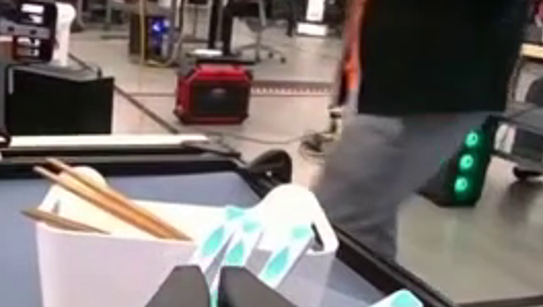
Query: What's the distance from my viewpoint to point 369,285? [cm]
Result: I'd say 58.0 cm.
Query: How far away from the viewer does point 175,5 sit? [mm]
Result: Around 4978 mm.
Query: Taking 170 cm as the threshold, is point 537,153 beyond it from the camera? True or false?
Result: True.
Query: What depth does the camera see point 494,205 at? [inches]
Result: Its depth is about 149.8 in.
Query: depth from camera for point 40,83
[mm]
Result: I'd say 2216 mm.
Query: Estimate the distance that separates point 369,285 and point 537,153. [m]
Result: Estimated: 3.512 m.
